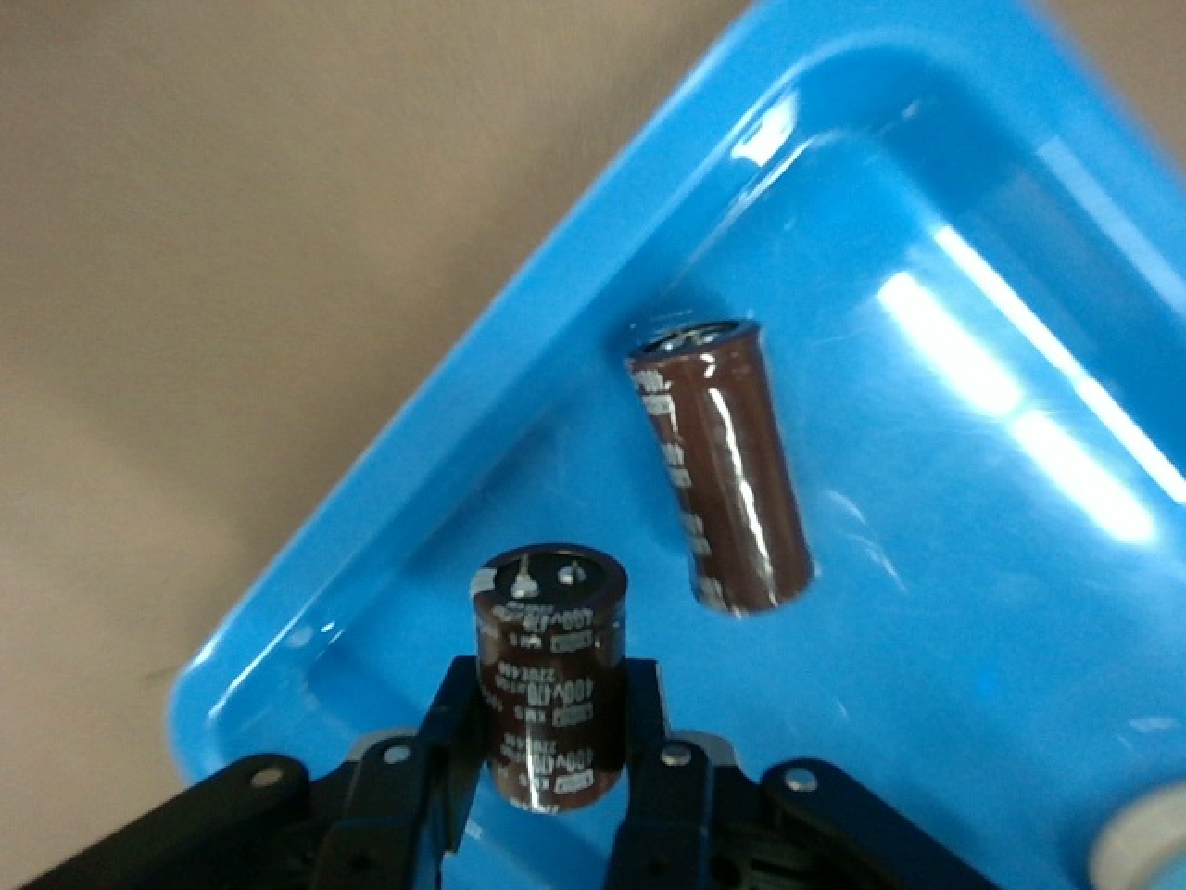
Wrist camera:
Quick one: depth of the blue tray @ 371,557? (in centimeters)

16.6 centimeters.

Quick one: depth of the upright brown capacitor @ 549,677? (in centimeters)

12.7 centimeters.

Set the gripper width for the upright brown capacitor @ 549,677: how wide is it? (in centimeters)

2.7 centimeters.

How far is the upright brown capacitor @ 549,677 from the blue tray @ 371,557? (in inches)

2.4 inches.

